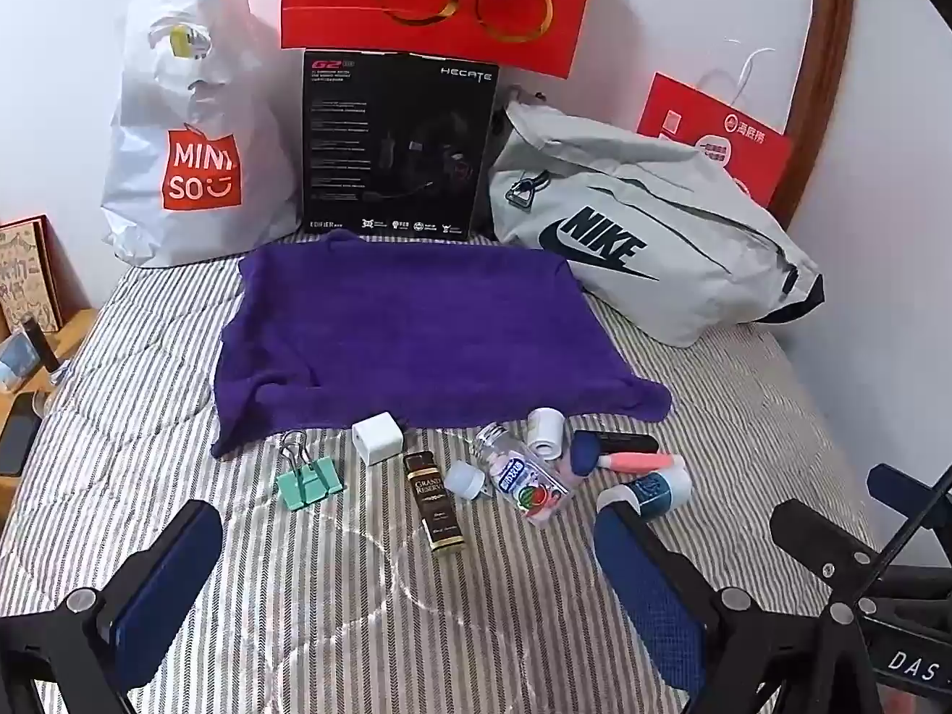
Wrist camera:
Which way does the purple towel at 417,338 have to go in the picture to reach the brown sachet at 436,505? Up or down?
down

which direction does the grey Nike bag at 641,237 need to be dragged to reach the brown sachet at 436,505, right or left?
left

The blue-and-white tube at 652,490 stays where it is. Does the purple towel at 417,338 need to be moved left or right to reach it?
right

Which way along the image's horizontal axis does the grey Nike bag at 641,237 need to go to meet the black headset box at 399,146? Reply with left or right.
left

